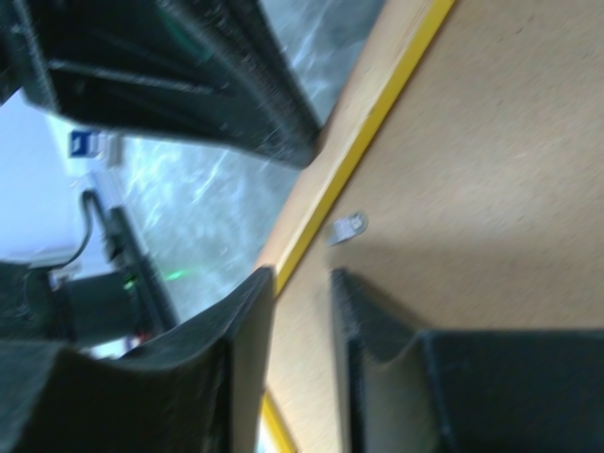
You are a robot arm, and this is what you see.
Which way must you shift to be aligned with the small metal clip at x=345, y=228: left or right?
right

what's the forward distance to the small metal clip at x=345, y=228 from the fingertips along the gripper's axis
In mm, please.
13

